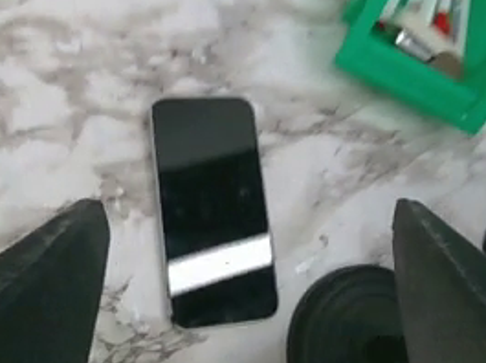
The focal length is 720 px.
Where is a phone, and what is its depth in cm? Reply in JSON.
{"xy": [217, 244], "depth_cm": 44.6}
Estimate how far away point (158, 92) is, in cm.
47.4
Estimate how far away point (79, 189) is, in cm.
43.5
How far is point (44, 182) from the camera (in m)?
0.428
